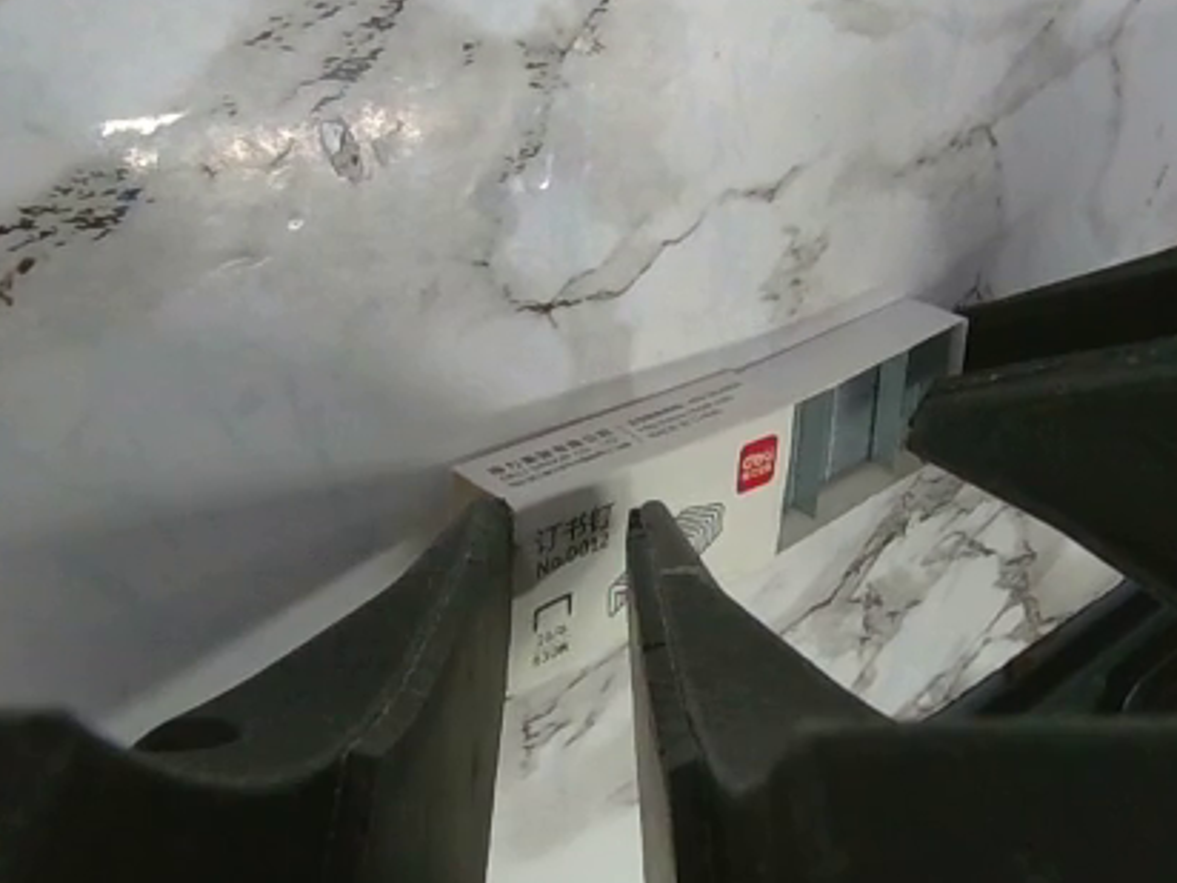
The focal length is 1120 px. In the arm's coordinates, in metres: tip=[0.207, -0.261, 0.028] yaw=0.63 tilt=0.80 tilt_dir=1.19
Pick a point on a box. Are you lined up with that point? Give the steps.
Box: at (775, 444)
Spot straight below the gripper: (566, 525)
Error right in the image ≈ 0.040 m
Error up in the image ≈ -0.003 m
Image right, in the arm's axes = (cos(yaw), sin(yaw)) = (cos(0.63), sin(0.63)) = (0.808, 0.589)
Image up, in the arm's axes = (-sin(yaw), cos(yaw)) = (-0.589, 0.808)
Move = error right × image right + error up × image up = 0.040 × (0.808, 0.589) + (-0.003) × (-0.589, 0.808) = (0.034, 0.021) m
Goal = tip + move = (0.207, -0.261) + (0.034, 0.021) = (0.241, -0.240) m
Length of the move = √(0.034² + 0.021²) = 0.040 m
Lined up (within 0.02 m)? 0.040 ≥ 0.02, so no
